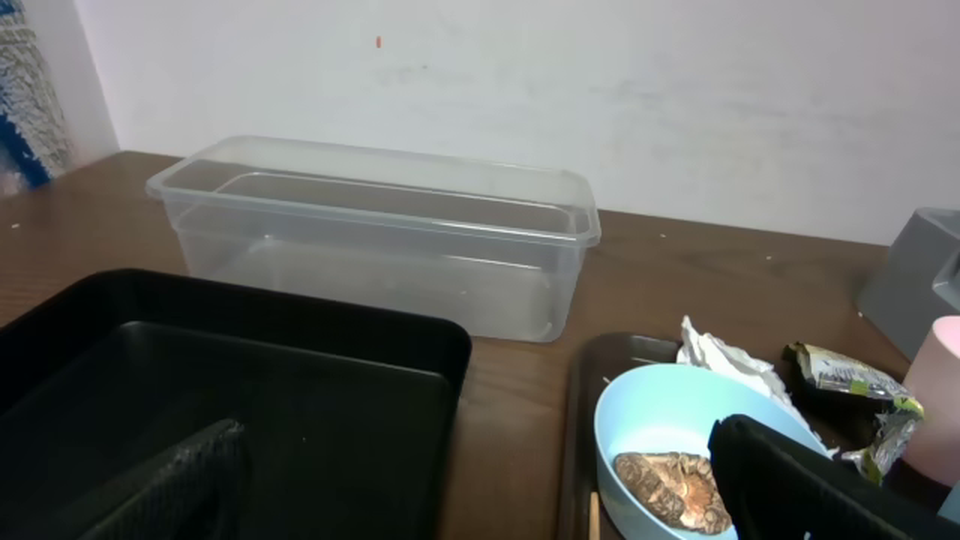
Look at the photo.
Measured along the approach axis, the fingertips are short of the small bowl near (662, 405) by sixteen centimetres.
From the hand's current position, the pale pink cup is to the right.
In camera coordinates, the pale pink cup has a depth of twenty-eight centimetres.
